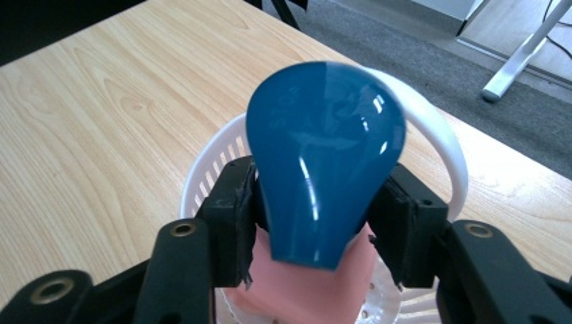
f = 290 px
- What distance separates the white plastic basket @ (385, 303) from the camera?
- 19 cm
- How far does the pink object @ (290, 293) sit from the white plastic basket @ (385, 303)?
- 11 cm
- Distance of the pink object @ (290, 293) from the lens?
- 11 cm
